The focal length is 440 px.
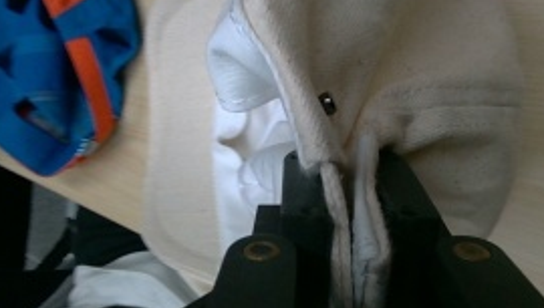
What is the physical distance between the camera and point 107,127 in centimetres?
33.4

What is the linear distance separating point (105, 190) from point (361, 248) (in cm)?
33.6

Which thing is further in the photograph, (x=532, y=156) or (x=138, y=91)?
(x=138, y=91)

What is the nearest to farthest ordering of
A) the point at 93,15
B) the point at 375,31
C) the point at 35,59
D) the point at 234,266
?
the point at 234,266, the point at 375,31, the point at 93,15, the point at 35,59

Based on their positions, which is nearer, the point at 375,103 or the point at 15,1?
the point at 375,103

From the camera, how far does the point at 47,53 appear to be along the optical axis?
34.2 cm

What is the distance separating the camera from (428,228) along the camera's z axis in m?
0.072

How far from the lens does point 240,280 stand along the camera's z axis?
0.213 feet

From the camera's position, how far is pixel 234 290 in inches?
2.47

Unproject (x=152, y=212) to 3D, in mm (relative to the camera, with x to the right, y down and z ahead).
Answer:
(-87, 43, 327)

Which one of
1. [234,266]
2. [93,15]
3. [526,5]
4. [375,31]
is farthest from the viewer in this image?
[93,15]

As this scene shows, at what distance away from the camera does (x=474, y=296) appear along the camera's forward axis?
0.192ft

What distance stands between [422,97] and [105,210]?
1.082 feet

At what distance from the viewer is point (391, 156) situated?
0.097 meters

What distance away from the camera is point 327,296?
0.078 metres

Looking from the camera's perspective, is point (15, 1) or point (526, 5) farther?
point (15, 1)

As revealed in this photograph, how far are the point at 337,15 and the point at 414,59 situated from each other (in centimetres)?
2.5

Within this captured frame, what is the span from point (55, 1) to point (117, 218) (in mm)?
169

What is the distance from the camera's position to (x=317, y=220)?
0.075 metres

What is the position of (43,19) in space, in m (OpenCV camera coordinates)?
(-0.169, -0.101, 0.337)

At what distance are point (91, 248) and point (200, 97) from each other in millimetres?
302

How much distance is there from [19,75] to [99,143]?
89mm

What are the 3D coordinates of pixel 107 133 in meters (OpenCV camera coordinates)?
(-0.122, -0.015, 0.337)
